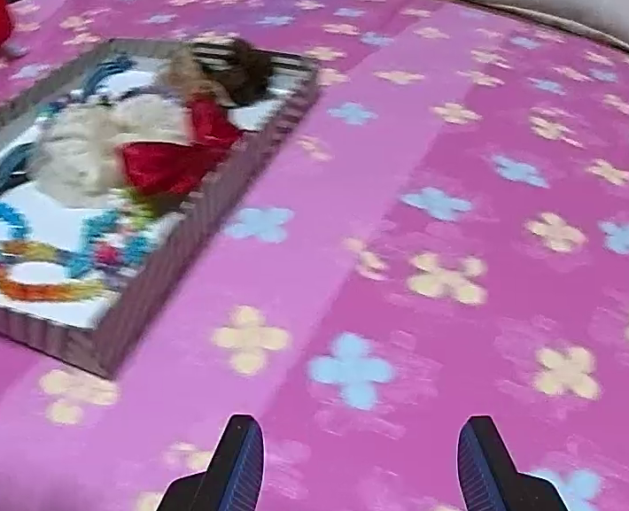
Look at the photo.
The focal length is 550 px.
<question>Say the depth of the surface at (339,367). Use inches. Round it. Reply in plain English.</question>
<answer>Close to 10 inches.</answer>
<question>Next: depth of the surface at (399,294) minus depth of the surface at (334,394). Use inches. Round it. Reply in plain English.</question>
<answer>Something like 2 inches.</answer>
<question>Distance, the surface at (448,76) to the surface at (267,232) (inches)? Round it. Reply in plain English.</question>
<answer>Approximately 13 inches.</answer>
